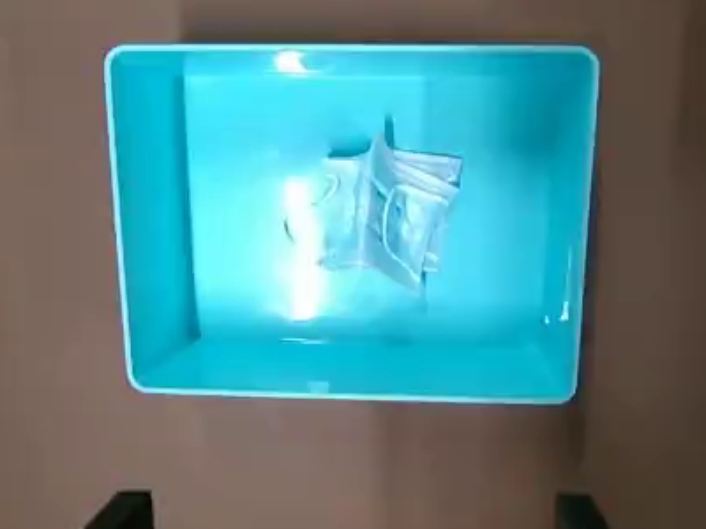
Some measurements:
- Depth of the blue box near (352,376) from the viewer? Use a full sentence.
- The z-distance from the camera to the blue box near (352,376) is 20.5in.
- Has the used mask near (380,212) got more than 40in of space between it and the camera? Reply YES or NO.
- NO
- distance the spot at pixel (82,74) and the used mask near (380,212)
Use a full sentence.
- The distance of the spot at pixel (82,74) from the used mask near (380,212) is about 10.3in.
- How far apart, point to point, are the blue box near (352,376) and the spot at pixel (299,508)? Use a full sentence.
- The estimated distance from the spot at pixel (299,508) to the blue box near (352,376) is 6.8in.
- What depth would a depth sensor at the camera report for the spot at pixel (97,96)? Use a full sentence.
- The spot at pixel (97,96) sits 22.2in from the camera.
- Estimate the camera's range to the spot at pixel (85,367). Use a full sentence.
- Seen from the camera, the spot at pixel (85,367) lies at a depth of 24.1in.
